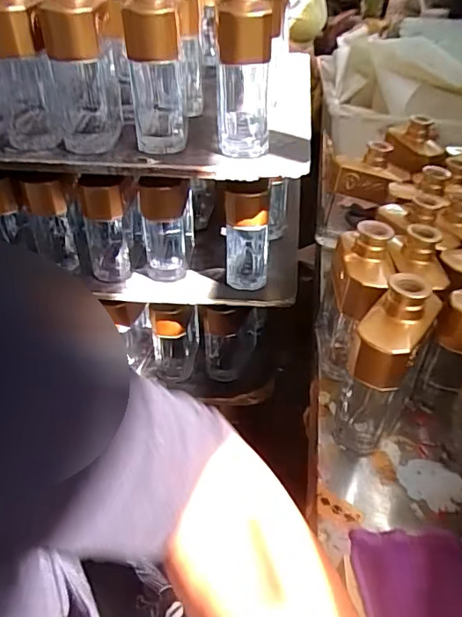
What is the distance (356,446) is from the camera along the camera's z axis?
0.510 m

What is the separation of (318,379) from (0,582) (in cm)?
45.0

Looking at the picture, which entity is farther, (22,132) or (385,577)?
(22,132)

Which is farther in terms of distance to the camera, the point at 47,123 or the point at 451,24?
the point at 451,24

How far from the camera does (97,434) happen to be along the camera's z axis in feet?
0.746

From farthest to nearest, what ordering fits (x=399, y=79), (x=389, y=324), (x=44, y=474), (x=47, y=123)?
(x=399, y=79) → (x=47, y=123) → (x=389, y=324) → (x=44, y=474)

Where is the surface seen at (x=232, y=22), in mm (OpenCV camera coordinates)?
(3, -273, 511)

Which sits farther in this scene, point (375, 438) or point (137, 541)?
point (375, 438)

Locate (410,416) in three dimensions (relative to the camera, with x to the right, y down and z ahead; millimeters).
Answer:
(194, 118, 546)

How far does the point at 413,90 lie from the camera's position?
3.425ft

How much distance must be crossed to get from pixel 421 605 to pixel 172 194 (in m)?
0.565

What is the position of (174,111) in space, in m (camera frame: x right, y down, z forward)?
(-0.062, -0.220, 0.595)

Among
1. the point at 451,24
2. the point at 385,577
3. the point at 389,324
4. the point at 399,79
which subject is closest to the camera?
the point at 385,577

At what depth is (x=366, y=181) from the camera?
2.476 ft

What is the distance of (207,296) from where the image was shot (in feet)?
2.210

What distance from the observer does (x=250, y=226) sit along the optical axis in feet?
2.064

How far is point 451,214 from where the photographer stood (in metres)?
0.629

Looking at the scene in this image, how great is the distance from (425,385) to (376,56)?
0.727 meters

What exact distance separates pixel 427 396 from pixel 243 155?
335 millimetres

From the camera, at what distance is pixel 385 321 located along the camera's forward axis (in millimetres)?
461

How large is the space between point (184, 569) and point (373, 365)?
25.8 cm

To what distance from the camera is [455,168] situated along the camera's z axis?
72.3 cm

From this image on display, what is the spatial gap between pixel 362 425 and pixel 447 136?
0.667 metres
